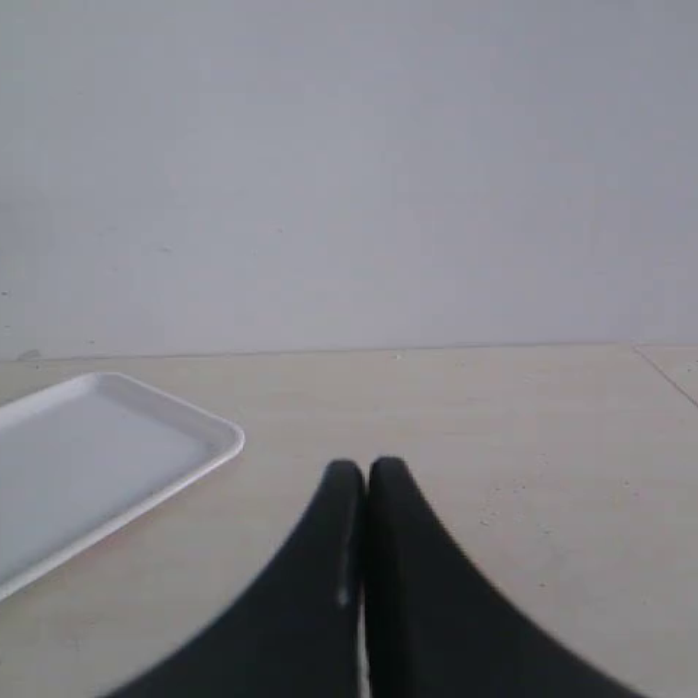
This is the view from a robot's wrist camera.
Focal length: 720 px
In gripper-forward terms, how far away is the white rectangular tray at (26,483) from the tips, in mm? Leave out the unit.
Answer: 323
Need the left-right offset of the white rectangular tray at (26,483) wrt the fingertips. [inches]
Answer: left: 9.0
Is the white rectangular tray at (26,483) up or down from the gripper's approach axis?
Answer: down
